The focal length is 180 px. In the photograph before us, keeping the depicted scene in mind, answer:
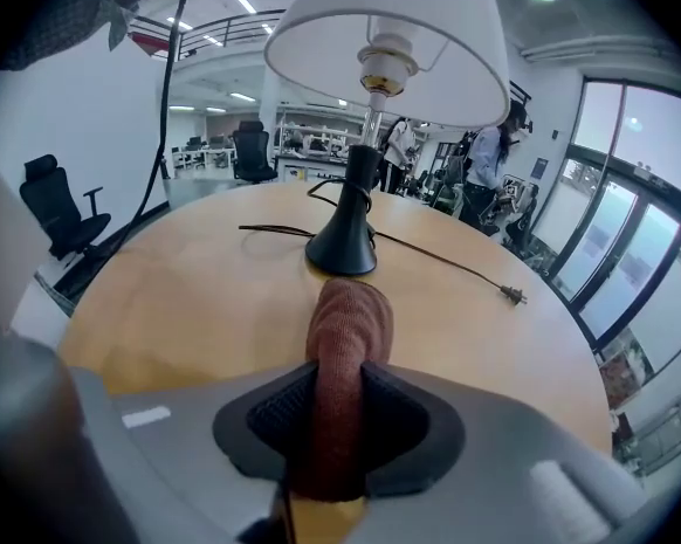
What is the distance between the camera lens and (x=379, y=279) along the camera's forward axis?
21.8cm

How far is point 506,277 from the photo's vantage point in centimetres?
29.9

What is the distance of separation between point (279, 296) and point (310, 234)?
13.2cm

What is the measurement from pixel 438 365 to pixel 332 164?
161.7cm

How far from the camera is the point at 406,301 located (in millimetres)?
195

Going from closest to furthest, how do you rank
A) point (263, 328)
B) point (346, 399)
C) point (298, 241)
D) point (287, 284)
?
point (346, 399) < point (263, 328) < point (287, 284) < point (298, 241)

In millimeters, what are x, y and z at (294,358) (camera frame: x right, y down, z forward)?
(-36, 66, 124)

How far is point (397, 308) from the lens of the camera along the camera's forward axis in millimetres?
185

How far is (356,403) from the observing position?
0.08 metres

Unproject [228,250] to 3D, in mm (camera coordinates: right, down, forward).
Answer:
(-148, -29, 212)

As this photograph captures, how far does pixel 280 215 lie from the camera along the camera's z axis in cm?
31.5

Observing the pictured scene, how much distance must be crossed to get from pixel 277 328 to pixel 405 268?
7.48 inches

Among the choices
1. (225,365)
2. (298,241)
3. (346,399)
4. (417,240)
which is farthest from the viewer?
(417,240)

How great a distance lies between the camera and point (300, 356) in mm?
127

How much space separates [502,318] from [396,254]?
191 mm

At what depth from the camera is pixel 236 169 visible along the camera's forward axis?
7.146 feet

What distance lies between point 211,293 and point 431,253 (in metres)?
0.34

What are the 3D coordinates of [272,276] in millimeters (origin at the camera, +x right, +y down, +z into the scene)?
(-76, 5, 189)

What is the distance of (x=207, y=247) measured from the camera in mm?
210

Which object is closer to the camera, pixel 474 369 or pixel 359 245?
pixel 474 369

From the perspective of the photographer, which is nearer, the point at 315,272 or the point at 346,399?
the point at 346,399

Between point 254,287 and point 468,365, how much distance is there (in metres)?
0.23

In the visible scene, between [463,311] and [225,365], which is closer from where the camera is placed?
[225,365]
